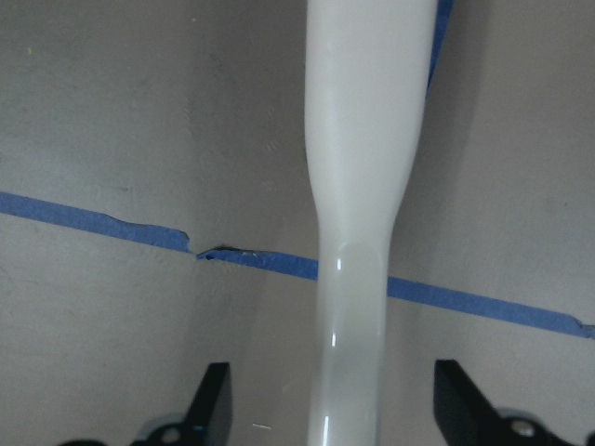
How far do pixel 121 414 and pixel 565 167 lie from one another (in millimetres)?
244

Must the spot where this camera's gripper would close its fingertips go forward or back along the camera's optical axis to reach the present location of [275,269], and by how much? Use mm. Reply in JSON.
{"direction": "forward", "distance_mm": 40}

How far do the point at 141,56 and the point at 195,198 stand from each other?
0.063 meters

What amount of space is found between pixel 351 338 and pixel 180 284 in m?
0.095

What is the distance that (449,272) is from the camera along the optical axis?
0.199 metres

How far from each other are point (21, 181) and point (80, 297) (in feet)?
0.194

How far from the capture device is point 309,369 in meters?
0.213

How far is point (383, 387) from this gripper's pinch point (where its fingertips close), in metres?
0.024

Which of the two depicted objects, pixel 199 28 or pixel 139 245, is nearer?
pixel 199 28

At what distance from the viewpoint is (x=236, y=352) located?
0.211m

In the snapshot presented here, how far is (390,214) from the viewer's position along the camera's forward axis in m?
0.141

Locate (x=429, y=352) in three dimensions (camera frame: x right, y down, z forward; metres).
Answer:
(0.062, 0.065, 0.210)

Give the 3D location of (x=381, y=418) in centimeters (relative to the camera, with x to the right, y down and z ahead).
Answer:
(3.8, 9.7, 21.0)

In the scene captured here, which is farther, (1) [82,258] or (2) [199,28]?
(1) [82,258]

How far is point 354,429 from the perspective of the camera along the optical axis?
15.1 cm

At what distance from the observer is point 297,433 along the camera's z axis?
0.729 feet

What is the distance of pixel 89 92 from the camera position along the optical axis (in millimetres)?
181

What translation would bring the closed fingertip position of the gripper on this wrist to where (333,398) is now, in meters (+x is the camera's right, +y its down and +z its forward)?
(-0.001, 0.001, -0.014)

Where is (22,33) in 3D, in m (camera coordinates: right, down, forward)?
(-0.116, -0.077, 0.176)

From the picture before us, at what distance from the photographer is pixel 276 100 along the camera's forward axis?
0.595 feet

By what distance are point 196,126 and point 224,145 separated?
0.046 feet

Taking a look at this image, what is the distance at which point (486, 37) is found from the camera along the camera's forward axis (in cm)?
17.4

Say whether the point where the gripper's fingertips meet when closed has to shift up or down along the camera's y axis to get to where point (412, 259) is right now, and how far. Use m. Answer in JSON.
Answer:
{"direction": "up", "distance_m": 0.042}

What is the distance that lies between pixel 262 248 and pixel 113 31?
0.110 m
